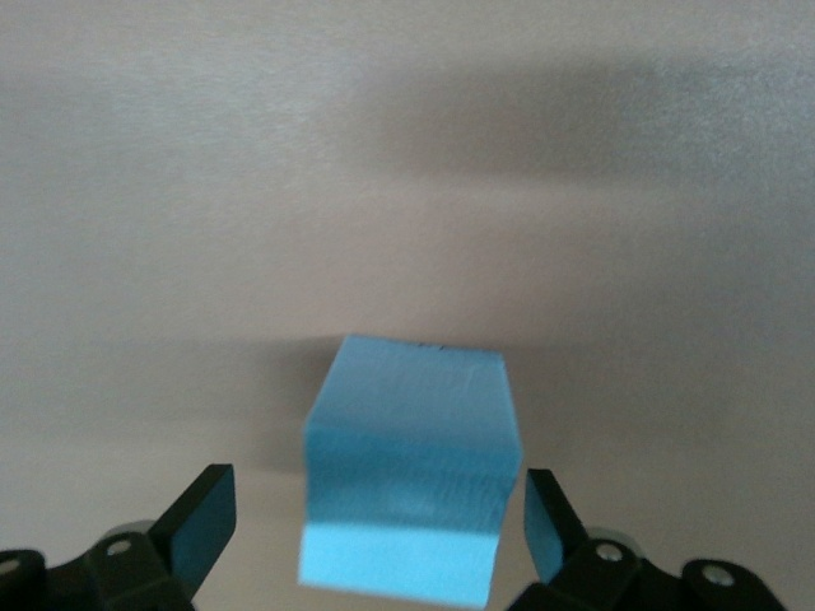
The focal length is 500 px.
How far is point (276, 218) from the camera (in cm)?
16.8
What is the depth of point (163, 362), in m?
0.190
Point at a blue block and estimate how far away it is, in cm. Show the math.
Pixel: (414, 444)
Edge pixels: (306, 459), (514, 483)
Size in the image = √((514 - 306)² + (483 - 459)²) = 209 px
Actual size ≈ 5.7 cm
Distance = focal length · actual size / size in the image = 500 · 5.7 / 209 = 13.6 cm
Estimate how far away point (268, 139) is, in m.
0.159
